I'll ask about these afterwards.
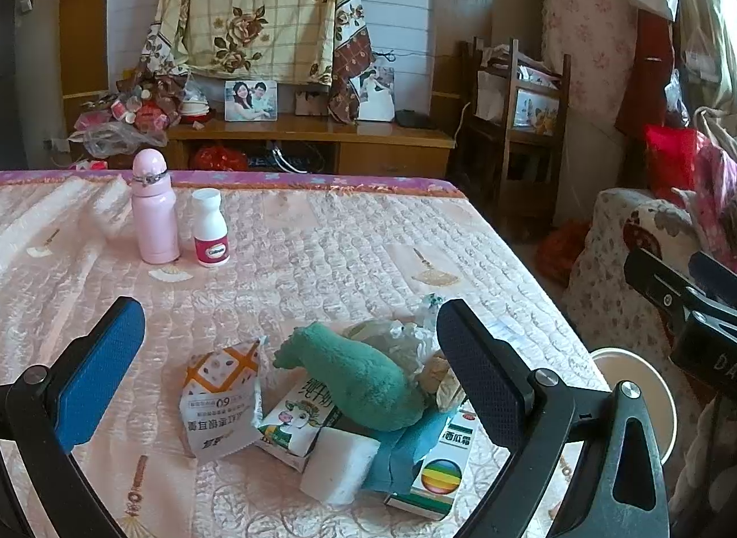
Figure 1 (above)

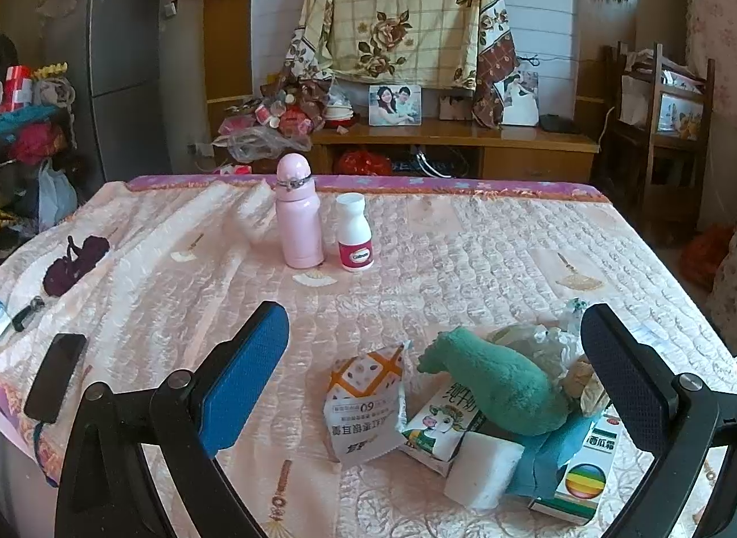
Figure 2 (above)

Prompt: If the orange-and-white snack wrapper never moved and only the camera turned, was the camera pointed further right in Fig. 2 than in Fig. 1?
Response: no

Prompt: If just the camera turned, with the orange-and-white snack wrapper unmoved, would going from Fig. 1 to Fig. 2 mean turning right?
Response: no

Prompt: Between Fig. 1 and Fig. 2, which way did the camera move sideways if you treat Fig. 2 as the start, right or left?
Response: right

